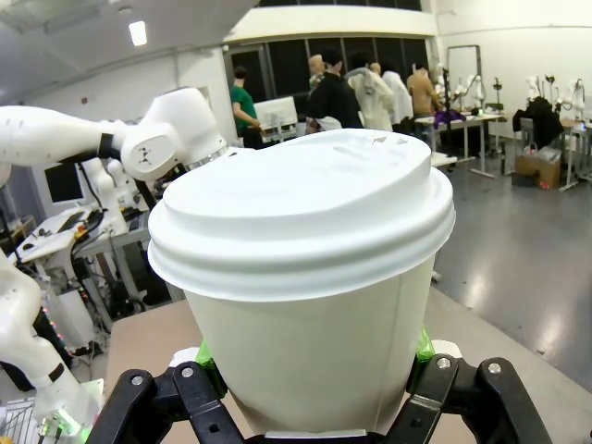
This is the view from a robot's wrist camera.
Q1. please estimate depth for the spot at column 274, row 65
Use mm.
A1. About 5989 mm.

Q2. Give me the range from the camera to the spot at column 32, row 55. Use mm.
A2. About 2563 mm.

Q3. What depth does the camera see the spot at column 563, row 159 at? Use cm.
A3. About 343.4 cm.

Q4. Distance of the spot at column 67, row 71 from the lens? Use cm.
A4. About 406.5 cm.

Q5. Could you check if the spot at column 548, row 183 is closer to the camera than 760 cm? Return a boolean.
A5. True

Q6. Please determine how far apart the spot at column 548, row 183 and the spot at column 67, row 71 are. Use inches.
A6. About 283.2 in.

